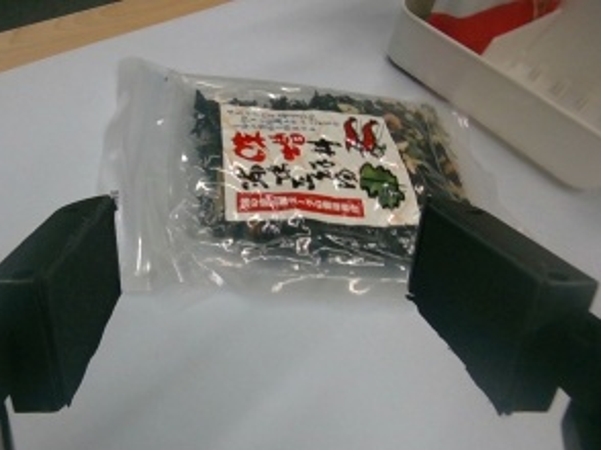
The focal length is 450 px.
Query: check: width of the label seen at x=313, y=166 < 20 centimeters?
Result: Yes.
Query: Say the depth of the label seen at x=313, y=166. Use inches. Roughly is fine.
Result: 11
